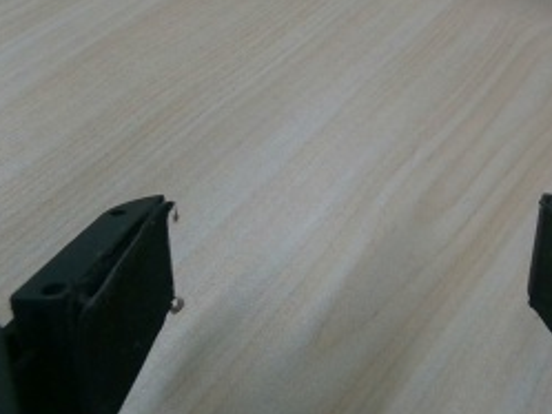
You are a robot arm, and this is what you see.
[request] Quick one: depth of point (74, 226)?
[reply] 13.7 centimeters
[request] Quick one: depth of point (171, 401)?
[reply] 11.7 centimeters
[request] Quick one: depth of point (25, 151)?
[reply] 14.8 centimeters
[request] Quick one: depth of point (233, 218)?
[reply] 14.1 centimeters
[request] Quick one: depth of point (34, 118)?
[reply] 15.4 centimeters
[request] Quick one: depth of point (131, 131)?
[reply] 15.3 centimeters
